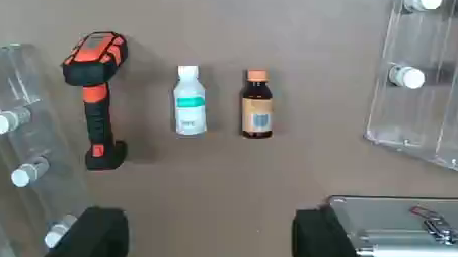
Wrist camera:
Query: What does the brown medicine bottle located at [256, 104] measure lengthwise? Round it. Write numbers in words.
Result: Ten centimetres.
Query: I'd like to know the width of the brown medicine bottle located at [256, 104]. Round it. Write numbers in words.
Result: Five centimetres.
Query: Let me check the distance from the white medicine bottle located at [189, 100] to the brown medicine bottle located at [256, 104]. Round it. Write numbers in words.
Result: Ten centimetres.
